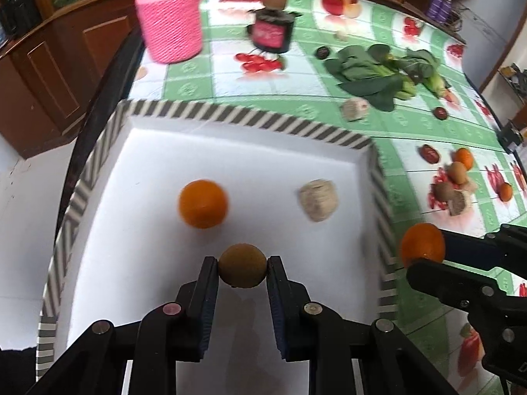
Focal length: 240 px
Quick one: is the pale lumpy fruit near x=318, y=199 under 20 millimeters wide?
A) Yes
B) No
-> B) No
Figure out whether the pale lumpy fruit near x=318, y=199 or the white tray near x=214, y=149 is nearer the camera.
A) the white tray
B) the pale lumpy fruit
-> B) the pale lumpy fruit
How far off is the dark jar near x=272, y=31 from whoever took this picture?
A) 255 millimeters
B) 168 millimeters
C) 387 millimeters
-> A) 255 millimeters
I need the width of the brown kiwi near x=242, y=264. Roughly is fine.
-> 24 millimeters
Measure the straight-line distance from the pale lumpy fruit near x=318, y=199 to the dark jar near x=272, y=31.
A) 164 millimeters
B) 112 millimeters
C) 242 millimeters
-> C) 242 millimeters
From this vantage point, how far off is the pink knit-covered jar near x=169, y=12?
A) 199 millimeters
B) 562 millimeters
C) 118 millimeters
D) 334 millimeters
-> A) 199 millimeters
